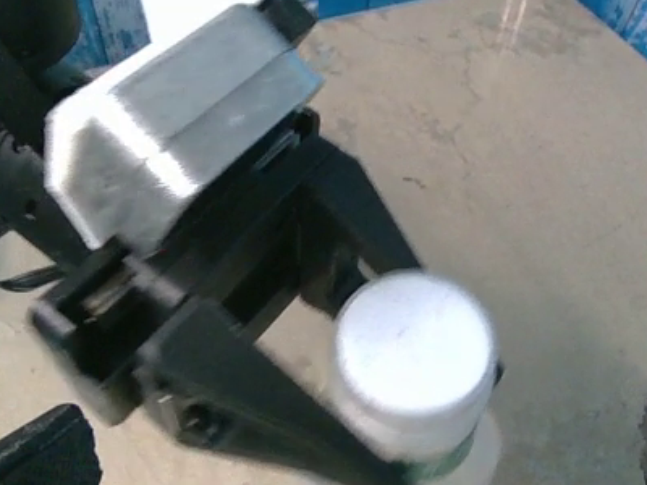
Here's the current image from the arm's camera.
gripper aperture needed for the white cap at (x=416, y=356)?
~3.7 cm
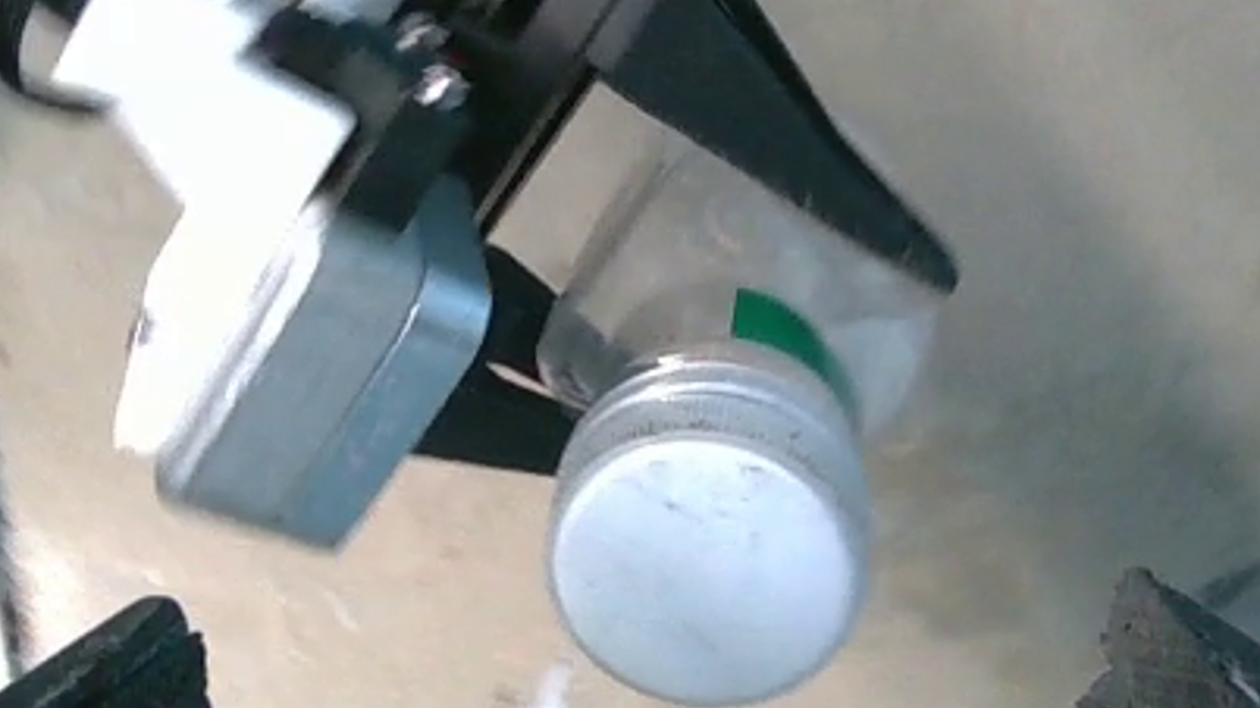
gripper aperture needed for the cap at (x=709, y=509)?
~3.7 cm
